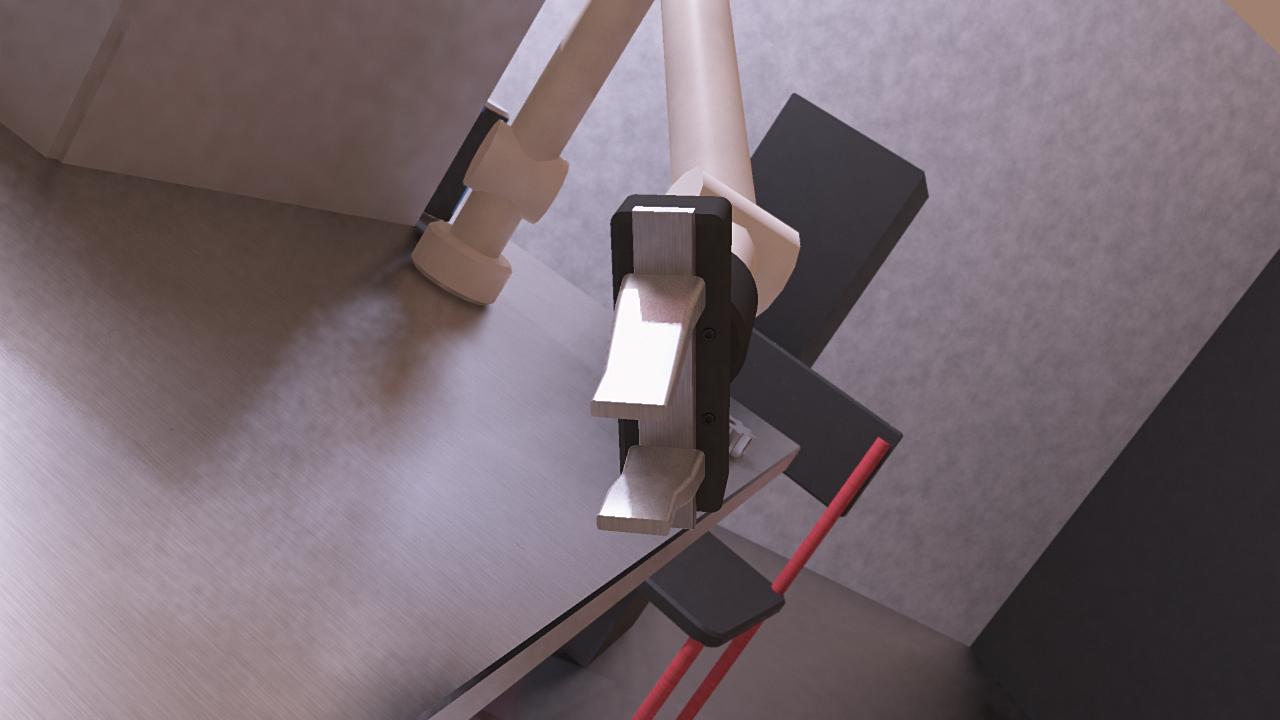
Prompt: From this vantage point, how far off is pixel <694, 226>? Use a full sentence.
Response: The range from the camera to pixel <694, 226> is 33.5 cm.

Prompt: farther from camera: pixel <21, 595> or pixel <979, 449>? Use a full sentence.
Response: Out of pixel <21, 595> and pixel <979, 449>, the one further from the camera is pixel <979, 449>.

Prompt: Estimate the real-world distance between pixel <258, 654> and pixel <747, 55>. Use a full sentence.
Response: Taking depth into account, pixel <258, 654> and pixel <747, 55> are 305.3 cm apart.

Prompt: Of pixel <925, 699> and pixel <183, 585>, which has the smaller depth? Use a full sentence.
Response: From the camera's viewpoint, the closer of pixel <925, 699> and pixel <183, 585> is pixel <183, 585>.

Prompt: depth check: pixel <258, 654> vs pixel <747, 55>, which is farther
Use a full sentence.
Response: For pixel <258, 654> versus pixel <747, 55>, the deeper object is pixel <747, 55>.

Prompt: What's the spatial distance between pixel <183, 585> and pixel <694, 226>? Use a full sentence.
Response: Measured point to point, pixel <183, 585> and pixel <694, 226> are 19.1 cm apart.

